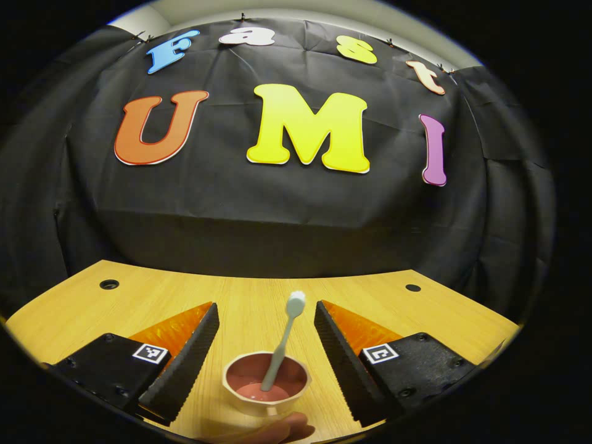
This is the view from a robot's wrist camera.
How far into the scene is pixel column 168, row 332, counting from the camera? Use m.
About 0.080 meters.
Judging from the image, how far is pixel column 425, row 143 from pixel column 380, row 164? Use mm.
About 228 millimeters.
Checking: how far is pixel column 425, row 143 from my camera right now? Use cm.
About 51.3 centimeters.
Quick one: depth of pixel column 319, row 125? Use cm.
About 48.3 centimeters.
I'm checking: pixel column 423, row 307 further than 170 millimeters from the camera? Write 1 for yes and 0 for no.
1
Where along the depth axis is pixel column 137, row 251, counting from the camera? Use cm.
About 38.7 centimeters.
